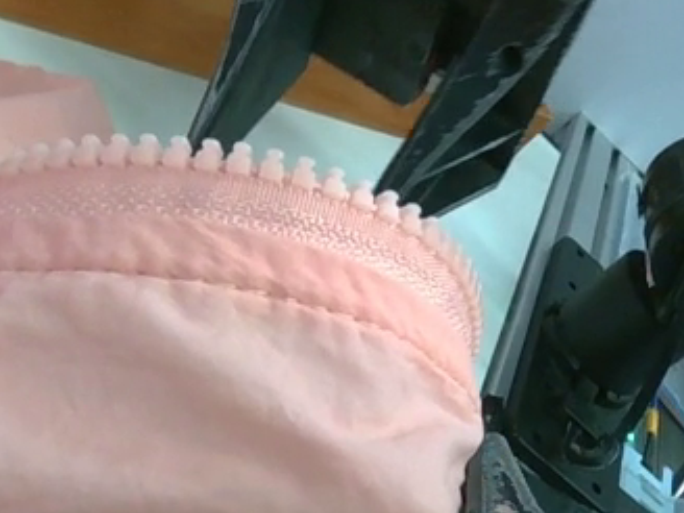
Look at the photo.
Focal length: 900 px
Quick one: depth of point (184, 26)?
41.7 centimetres
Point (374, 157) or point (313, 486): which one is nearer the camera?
Point (313, 486)
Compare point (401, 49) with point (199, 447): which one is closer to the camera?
Point (199, 447)
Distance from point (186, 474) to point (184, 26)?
33.6 centimetres
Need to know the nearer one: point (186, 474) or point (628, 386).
Point (186, 474)
